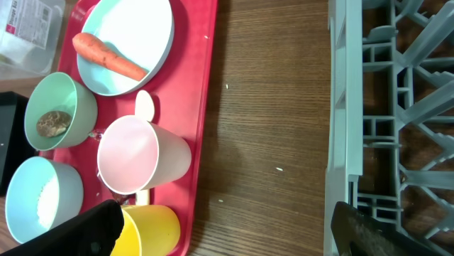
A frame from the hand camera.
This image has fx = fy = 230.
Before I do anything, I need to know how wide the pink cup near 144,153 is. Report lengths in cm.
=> I'd put it at 9.0 cm.
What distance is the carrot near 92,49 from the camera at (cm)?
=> Maybe 34.2 cm.
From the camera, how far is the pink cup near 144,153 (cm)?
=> I'd say 28.1 cm.
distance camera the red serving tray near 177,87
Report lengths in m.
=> Depth: 0.315 m.
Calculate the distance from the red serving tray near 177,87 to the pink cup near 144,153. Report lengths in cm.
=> Somewhere around 9.9 cm.
